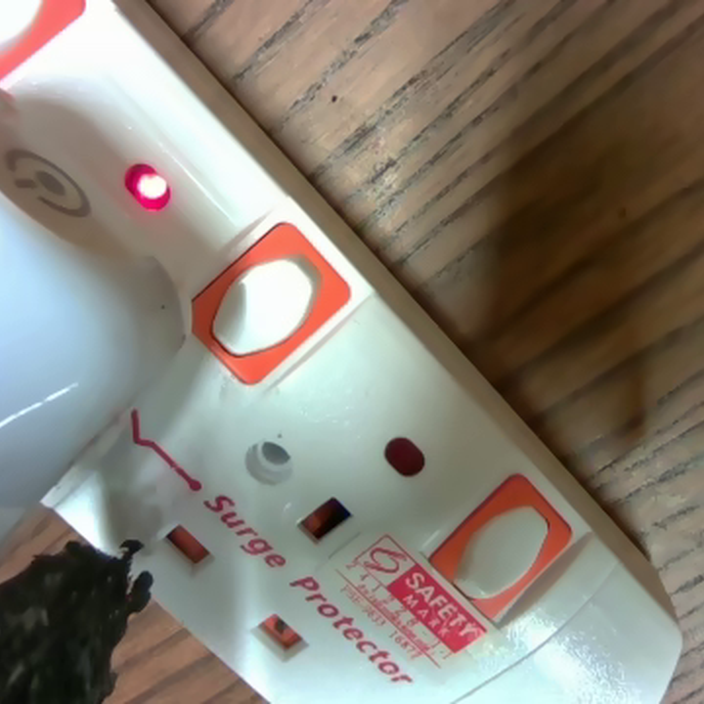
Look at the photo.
Question: Is the red light seen at <149, 188> on the gripper's line, within 30 millimetres?
Answer: Nope.

Question: How far ahead of your fingertips is the red light seen at <149, 188>, counting only the way the gripper faces? Roughly is fine.
Answer: 19 millimetres.

